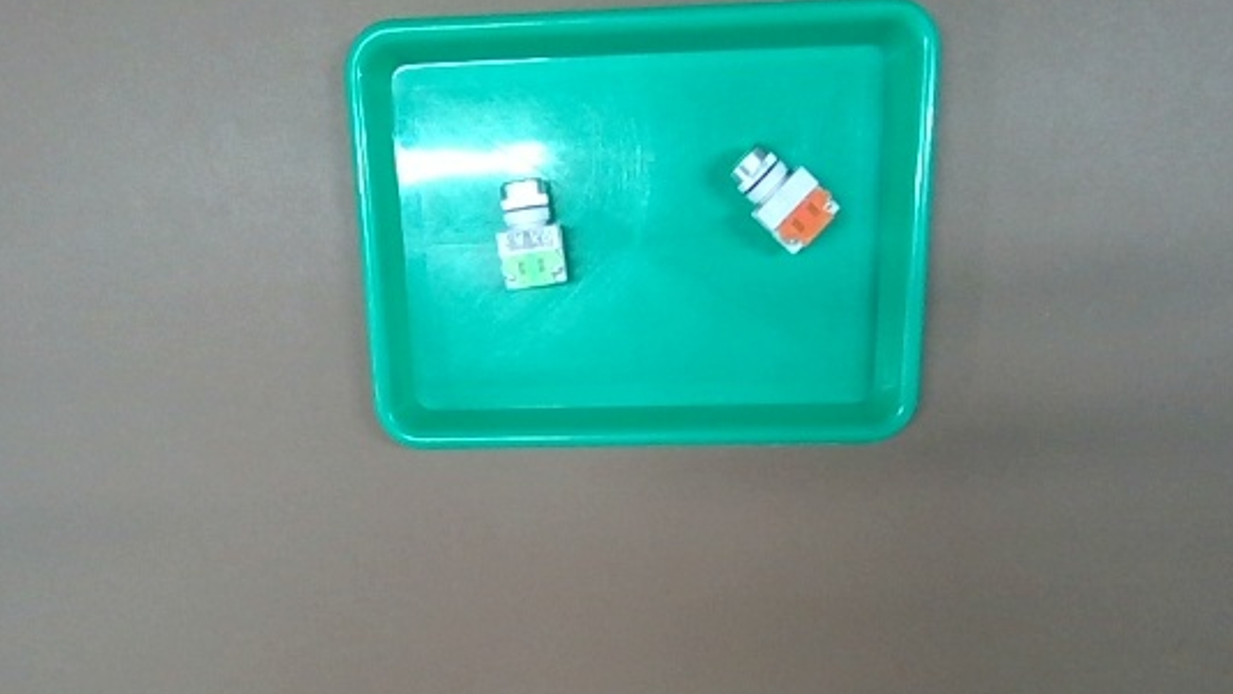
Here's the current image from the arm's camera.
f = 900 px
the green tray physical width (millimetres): 334
